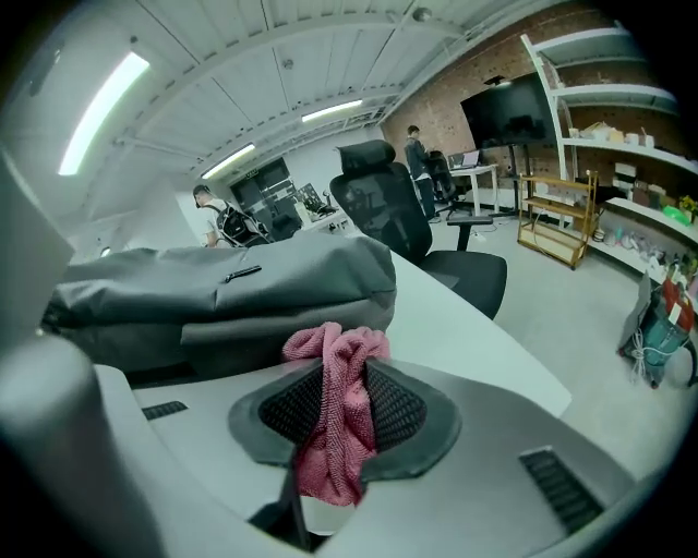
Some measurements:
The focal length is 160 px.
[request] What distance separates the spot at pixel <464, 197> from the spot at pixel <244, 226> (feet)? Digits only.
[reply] 11.3
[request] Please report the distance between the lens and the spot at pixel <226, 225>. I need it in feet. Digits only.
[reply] 4.5
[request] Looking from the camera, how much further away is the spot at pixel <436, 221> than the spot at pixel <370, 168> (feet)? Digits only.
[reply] 6.0
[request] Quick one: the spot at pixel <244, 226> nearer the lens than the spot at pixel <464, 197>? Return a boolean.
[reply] True
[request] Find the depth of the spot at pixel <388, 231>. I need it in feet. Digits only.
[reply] 2.5
